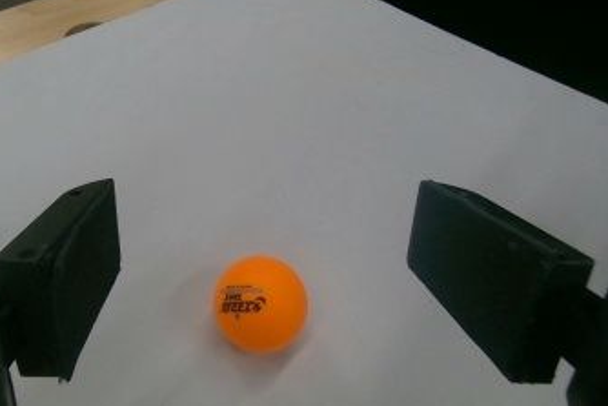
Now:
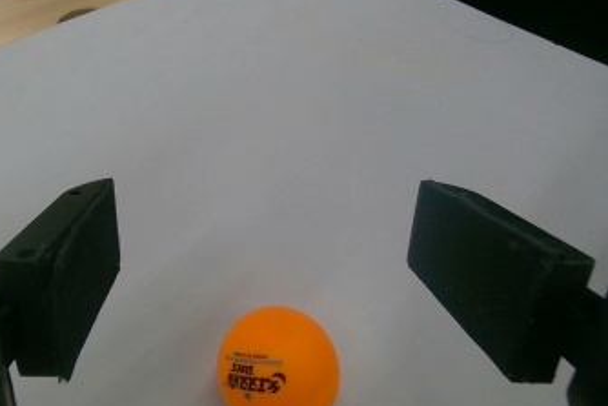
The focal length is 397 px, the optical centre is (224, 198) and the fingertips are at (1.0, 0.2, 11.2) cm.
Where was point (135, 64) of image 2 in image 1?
[137, 72]
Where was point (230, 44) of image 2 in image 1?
[220, 55]
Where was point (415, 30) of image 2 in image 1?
[380, 43]
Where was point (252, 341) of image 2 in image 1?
[240, 277]
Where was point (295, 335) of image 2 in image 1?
[273, 272]
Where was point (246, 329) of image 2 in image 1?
[236, 270]
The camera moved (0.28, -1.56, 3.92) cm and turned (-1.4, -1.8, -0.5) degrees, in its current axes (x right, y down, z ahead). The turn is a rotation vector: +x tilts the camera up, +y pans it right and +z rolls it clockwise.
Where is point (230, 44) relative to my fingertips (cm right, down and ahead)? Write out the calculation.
Same point in image 1: (220, 55)
Lens distortion: small
With the camera's turn undone = (220, 55) rotated by (1.4, 1.8, 0.5) degrees = (234, 44)
Disparity in x = 234 − 230 = 4 px, too small to triangulate
Depth ≈ 27.1 cm
Right of the camera = (x − centre x) × depth ÷ focal length = (230 − 224) × 27.1 ÷ 397 = 0.4 cm
Down from the camera = (y − centre y) × depth ÷ focal length = (44 − 198) × 27.1 ÷ 397 = -10.5 cm
From the fingertips = (right, down, depth) − fingertips = (0.4, -10.5, 27.1) − (1.0, 0.2, 11.2) = (-0.6, -10.7, 15.9) cm
Is that point where the fingertips would close? no
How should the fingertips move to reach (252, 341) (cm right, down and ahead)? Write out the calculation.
Same point in image 1: (240, 277)
Lens distortion: small
With the camera's turn undone = (240, 277) rotated by (1.4, 1.8, 0.5) degrees = (252, 267)
Disparity in y = 267 − 341 = -74 px
Pixels from centre = 267 − 198 = 69 px
Depth = (focal length × move down − pixels from centre × move ahead) ÷ disparity = (397 × (-1.56) − 69 × 3.92) ÷ (-74) = (-619.32 − 270.48) ÷ (-74) = -889.8 ÷ (-74) = 12.0 cm
Right of the camera = (x − centre x) × depth ÷ focal length = (252 − 224) × 12.0 ÷ 397 = 0.8 cm
Down from the camera = (y − centre y) × depth ÷ focal length = (341 − 198) × 12.0 ÷ 397 = 4.3 cm
From the fingertips = (right, down, depth) − fingertips = (0.8, 4.3, 12.0) − (1.0, 0.2, 11.2) = (-0.2, 4.1, 0.8) cm
Is that point where the fingertips would close? no
